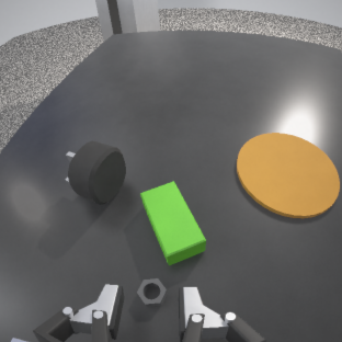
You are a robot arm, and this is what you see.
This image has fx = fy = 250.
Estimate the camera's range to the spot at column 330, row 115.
25.9 cm
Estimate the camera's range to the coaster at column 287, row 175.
19.5 cm
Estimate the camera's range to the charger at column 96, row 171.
16.7 cm
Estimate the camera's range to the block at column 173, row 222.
15.9 cm
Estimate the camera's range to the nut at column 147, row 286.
14.4 cm
